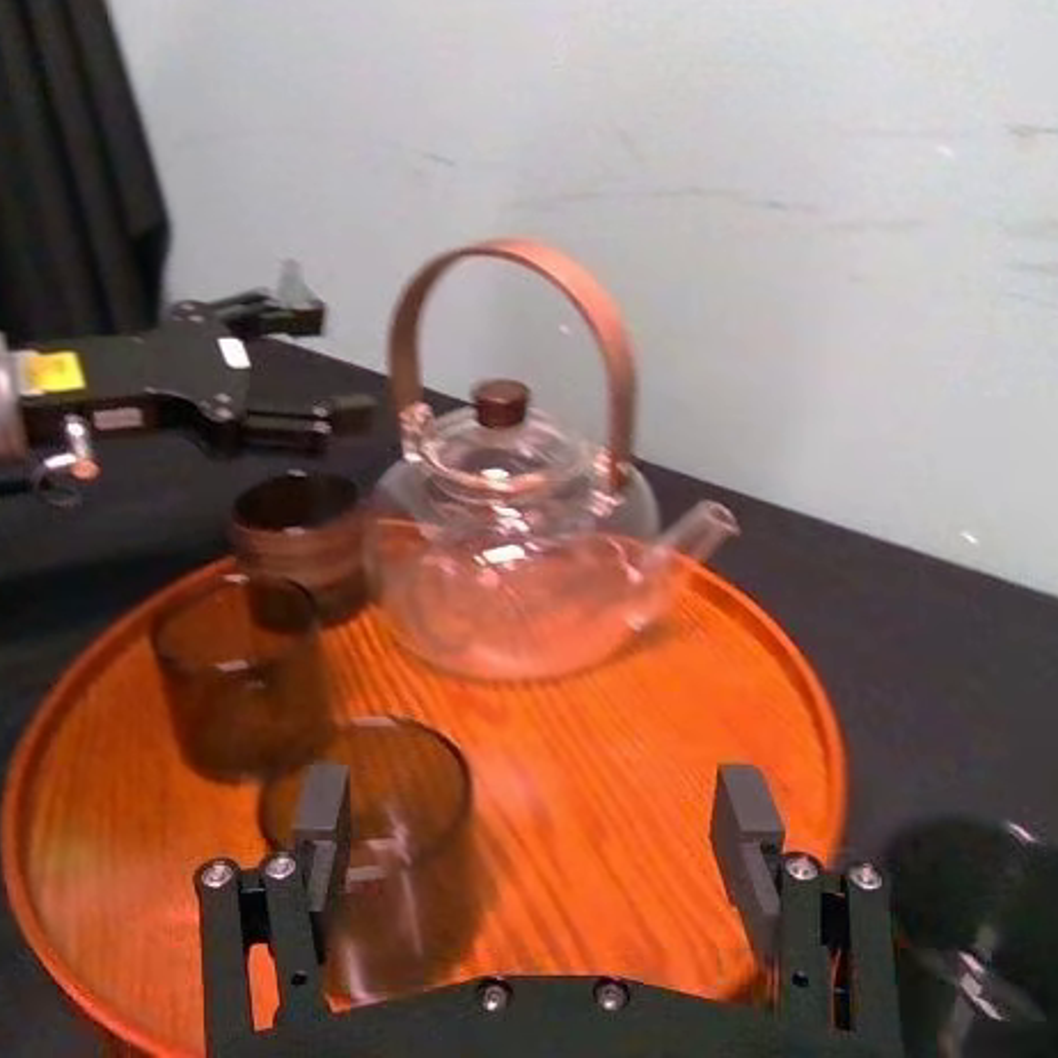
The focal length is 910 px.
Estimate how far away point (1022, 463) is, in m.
0.47
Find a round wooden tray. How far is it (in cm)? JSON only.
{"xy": [596, 761], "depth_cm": 36.8}
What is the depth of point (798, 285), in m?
0.52
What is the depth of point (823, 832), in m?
0.32
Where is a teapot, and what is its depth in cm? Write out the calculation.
Position in the image: (520, 559)
Edge pixels: (405, 287), (608, 656)
Size in the image = sqrt((608 - 405)**2 + (656 - 287)**2) = 421 px
Actual size ~ 19.2 cm
Depth = focal length * actual size / size in the image = 910 * 19.2 / 421 = 41.5 cm
